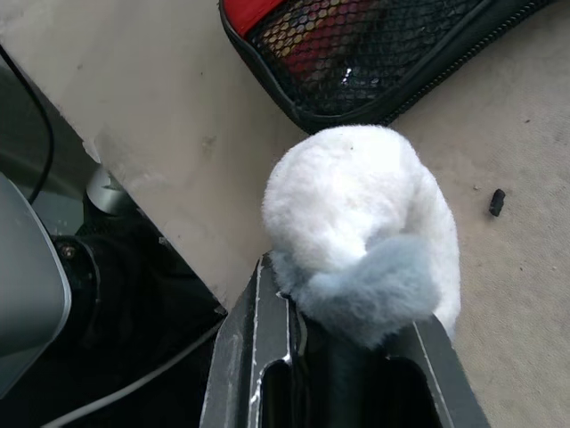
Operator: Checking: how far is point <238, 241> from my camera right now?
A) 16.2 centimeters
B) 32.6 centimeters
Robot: A) 16.2 centimeters
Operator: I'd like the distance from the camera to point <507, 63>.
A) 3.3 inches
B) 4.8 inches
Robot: B) 4.8 inches
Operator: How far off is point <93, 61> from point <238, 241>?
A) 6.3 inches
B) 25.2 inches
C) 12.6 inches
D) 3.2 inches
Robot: A) 6.3 inches
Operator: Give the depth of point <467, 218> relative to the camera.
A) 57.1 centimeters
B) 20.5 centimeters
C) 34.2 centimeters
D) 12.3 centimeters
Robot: D) 12.3 centimeters
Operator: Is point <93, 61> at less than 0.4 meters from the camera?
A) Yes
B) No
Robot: A) Yes
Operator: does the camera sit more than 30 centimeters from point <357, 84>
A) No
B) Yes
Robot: A) No
